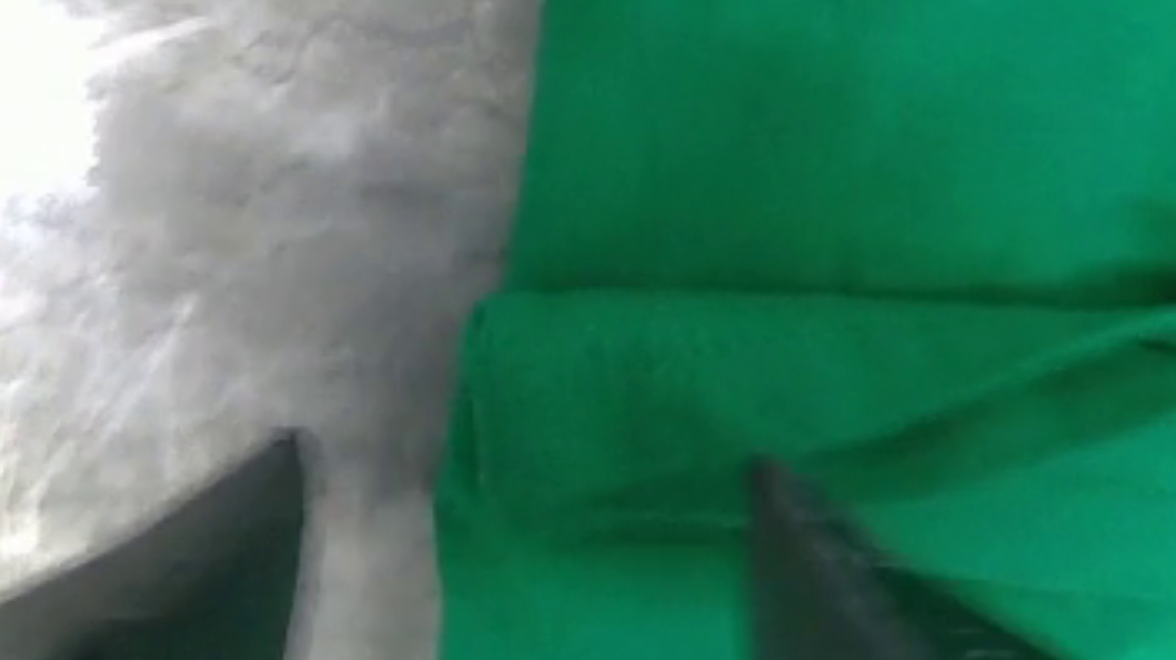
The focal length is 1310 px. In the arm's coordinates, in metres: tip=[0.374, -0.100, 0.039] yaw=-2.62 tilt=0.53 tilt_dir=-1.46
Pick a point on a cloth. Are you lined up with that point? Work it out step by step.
Cloth: pixel (1087, 138)
Where the gripper would land: (514, 454)
Error right in the picture ≈ 0.075 m
Error up in the picture ≈ 0.033 m
Picture right, in the arm's axes = (cos(yaw), sin(yaw)) = (cos(-2.62), sin(-2.62)) = (-0.867, -0.498)
Picture up, in the arm's axes = (-sin(yaw), cos(yaw)) = (0.498, -0.867)
Move = error right * picture right + error up * picture up = 0.075 * (-0.867, -0.498) + 0.033 * (0.498, -0.867) = (-0.049, -0.066) m
Goal = tip + move = (0.374, -0.100) + (-0.049, -0.066) = (0.325, -0.166) m
Length of the move = sqrt((-0.049)^2 + (-0.066)^2) = 0.082 m
Lined up (within 0.02 m)? 0.082 >= 0.02, so no
